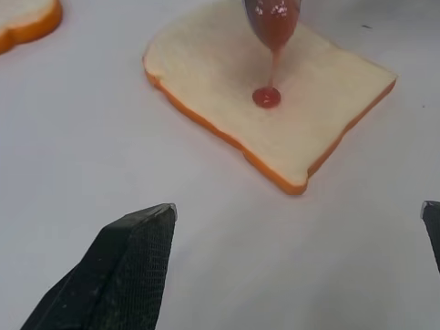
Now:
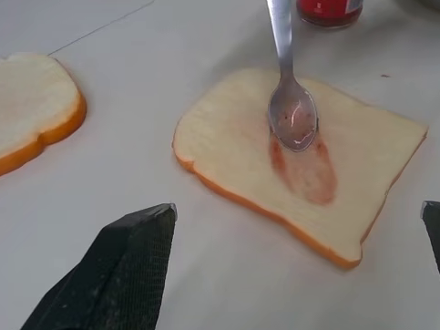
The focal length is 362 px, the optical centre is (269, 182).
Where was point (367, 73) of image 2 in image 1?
[349, 21]
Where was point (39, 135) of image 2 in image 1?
[8, 30]
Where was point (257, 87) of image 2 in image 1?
[236, 16]
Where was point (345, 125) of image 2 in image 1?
[315, 64]
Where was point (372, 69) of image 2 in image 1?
[354, 19]
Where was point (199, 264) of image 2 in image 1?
[151, 171]
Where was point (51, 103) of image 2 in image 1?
[24, 1]
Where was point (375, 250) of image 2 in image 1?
[322, 180]
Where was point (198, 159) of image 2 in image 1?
[166, 76]
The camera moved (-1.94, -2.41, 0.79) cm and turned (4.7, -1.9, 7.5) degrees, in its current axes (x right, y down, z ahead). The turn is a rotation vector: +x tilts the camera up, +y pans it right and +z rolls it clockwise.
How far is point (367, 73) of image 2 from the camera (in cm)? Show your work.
Match in image 1: (349, 21)
Lens distortion: small
Without the rotation = (349, 21) rotated by (-4.7, 1.9, -7.5) degrees = (339, 45)
Disparity in x = 339 − 367 = -28 px
Pixels from centre = 339 − 269 = 70 px
Depth = (focal length × move right − pixels from centre × move ahead) / disparity = (362 × (-1.94) − 70 × 0.79) / (-28) = (-702.28 − 55.3) / (-28) = -757.58 / (-28) = 27.1 cm
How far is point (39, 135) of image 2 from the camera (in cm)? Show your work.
Match in image 1: (8, 30)
Lens distortion: too large to triangulate
Depth by eye ≈ 22.2 cm
